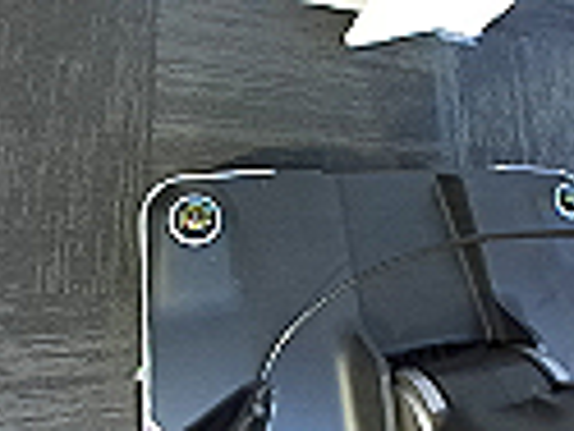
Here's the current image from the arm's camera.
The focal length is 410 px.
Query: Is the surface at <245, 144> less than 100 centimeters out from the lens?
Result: Yes
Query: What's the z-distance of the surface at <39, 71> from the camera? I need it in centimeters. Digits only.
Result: 70.9
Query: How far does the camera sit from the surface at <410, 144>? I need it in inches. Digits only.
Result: 34.0
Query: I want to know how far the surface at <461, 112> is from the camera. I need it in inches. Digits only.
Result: 36.2
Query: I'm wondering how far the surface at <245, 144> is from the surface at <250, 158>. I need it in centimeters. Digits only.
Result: 2.7
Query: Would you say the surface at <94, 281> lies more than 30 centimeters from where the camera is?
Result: Yes
